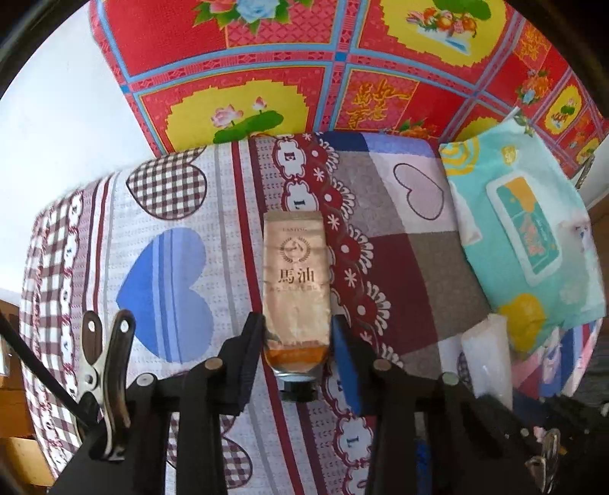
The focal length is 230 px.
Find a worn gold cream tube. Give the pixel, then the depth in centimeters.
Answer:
(295,274), 13.2 centimeters

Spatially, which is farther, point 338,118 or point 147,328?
point 338,118

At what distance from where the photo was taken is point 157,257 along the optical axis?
5.35 inches

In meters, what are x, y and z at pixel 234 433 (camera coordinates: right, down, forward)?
(-0.035, 0.100, 0.104)

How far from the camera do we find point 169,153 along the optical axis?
0.526 ft

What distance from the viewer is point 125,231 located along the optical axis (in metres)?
0.139

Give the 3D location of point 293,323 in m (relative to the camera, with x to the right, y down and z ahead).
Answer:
(-0.001, 0.033, 0.119)

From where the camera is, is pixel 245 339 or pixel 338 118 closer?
pixel 245 339

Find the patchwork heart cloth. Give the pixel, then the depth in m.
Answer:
[168, 213], 0.146 m

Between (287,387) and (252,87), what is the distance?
0.186 metres

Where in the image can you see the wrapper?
[487,358]

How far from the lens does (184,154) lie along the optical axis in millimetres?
158

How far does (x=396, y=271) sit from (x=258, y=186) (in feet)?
0.361

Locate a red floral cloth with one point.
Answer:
(267, 57)

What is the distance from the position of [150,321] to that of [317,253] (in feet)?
0.371

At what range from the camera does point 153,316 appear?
0.405ft

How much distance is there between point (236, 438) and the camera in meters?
0.103

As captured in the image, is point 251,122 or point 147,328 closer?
point 147,328

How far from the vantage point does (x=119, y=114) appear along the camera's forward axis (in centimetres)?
10.9

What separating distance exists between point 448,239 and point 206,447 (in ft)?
0.640

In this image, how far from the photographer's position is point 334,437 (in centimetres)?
10.7
